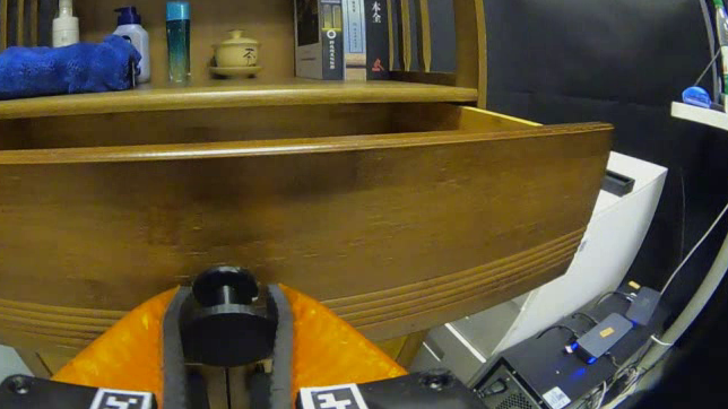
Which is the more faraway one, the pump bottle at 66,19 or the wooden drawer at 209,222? Probably the pump bottle.
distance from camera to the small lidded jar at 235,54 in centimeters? Its depth is about 50.4 cm.
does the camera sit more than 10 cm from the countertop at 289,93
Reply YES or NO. YES
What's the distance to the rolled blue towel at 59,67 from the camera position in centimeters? About 25.0 cm from the camera.
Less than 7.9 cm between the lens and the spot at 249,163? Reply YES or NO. NO
